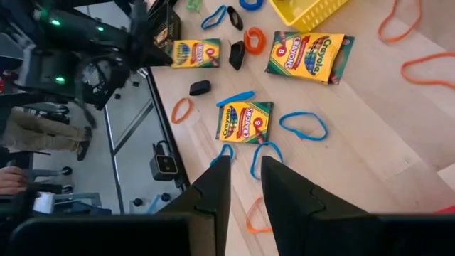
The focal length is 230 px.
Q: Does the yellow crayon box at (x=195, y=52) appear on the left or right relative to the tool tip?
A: left
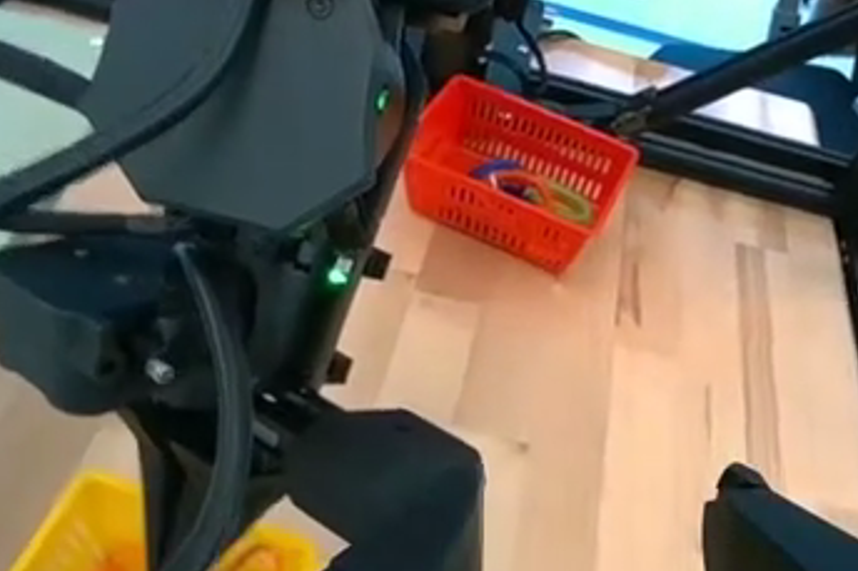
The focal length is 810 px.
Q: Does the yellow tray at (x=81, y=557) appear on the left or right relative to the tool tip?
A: left
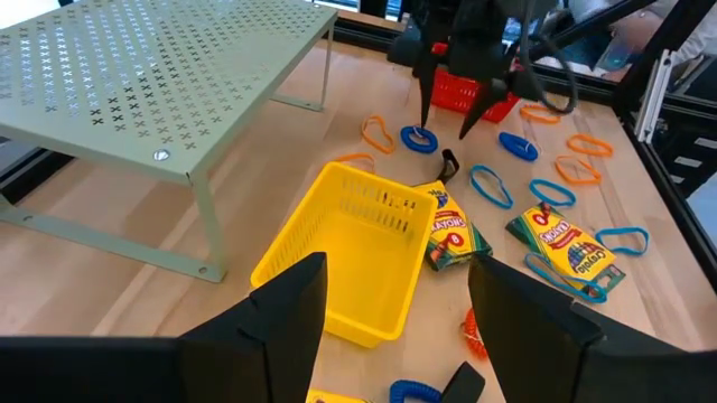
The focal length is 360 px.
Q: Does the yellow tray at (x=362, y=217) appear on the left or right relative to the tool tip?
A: left
